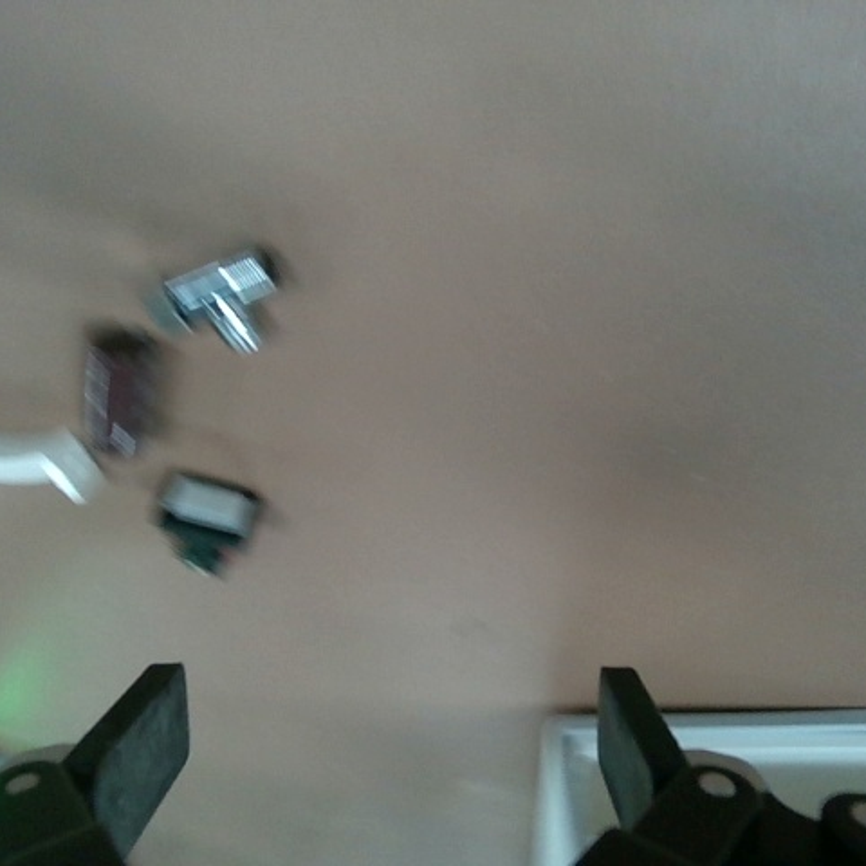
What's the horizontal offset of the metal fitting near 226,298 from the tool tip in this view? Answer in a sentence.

Relative to the jaws, the side-to-side position of the metal fitting near 226,298 is 8.3 cm to the left.

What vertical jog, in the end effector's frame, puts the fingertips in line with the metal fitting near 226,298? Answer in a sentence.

According to the wrist camera, the metal fitting near 226,298 sits relative to the claw's center line at 11.2 cm up.

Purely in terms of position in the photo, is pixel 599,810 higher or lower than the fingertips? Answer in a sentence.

Pixel 599,810 is lower in the photo.

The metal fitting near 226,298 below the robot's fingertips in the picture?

No.

